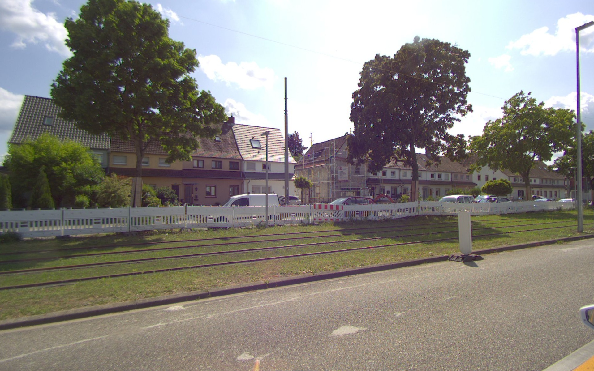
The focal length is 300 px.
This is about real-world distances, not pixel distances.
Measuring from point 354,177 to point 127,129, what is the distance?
3259 cm

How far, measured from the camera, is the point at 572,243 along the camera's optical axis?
31.7 ft

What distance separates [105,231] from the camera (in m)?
13.0

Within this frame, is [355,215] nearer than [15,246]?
No

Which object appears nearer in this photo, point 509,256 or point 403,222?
point 509,256

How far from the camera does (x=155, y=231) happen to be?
41.3 feet

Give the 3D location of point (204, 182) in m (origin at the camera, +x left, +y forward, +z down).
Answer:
(9.92, 32.05, -0.51)

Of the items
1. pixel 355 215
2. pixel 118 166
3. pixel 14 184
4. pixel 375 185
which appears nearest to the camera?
pixel 355 215

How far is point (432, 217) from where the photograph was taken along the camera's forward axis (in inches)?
770

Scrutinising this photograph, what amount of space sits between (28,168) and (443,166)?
54.6m

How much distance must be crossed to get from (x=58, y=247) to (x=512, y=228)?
1732cm

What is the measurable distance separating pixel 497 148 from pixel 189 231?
28.2 metres

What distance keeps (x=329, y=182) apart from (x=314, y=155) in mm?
5924

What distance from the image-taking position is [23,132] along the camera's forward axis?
2549 centimetres

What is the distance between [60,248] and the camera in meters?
9.04

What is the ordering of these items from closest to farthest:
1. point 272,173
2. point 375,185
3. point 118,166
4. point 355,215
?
point 355,215 → point 118,166 → point 272,173 → point 375,185

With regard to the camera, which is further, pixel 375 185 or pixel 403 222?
pixel 375 185

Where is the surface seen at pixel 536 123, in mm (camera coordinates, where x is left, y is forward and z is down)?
(-22632, 29035, -5862)

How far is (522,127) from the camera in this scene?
28630 millimetres

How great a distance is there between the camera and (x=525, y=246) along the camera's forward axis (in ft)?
30.8

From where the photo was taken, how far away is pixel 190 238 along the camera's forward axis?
36.3 ft

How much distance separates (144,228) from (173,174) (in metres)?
18.0

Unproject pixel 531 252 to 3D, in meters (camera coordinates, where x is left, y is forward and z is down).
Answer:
(-6.26, 8.20, 1.68)
